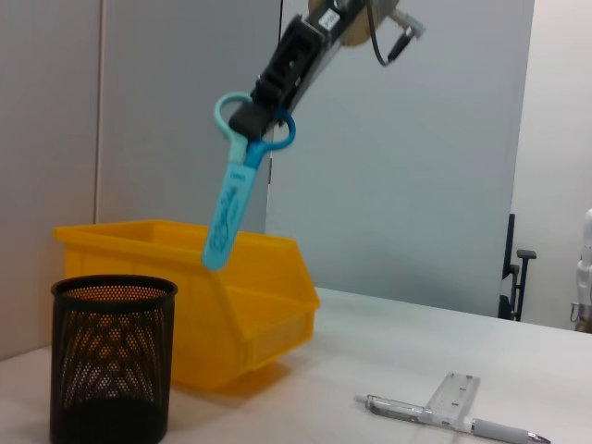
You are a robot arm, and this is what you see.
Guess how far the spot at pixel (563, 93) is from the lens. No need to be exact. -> 249 centimeters.
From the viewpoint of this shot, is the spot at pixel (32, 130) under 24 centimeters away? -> No.
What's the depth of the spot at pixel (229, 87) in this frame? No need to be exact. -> 82 centimeters.
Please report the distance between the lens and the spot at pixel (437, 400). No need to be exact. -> 48 centimeters.
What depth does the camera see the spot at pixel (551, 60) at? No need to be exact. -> 252 centimeters.
